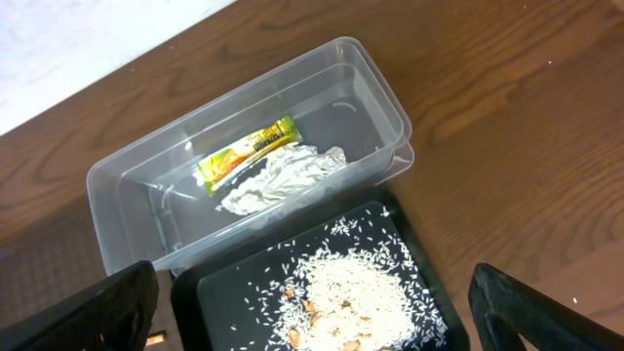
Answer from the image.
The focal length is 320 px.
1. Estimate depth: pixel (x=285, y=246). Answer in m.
Approx. 0.375 metres.
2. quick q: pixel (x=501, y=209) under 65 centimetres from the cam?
Yep.
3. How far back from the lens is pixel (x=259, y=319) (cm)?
Approx. 35.8 centimetres.
